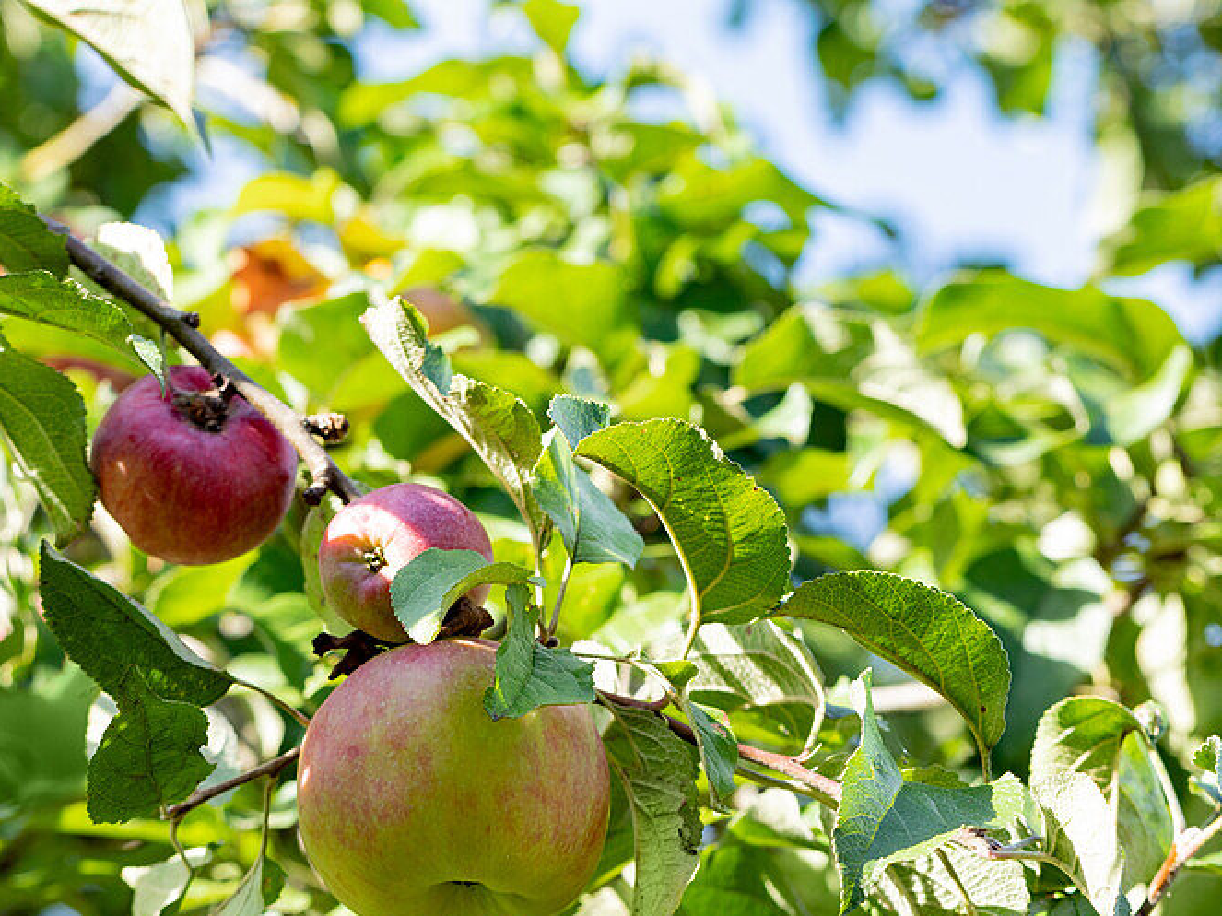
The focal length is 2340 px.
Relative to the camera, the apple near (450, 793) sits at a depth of 521 millimeters.
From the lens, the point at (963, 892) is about 553 millimeters away.
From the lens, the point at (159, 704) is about 544 millimeters away.
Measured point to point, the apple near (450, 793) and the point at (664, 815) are 59 millimeters apart.
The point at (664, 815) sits 553 millimeters from the camera.
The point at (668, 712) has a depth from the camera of 558 millimeters.
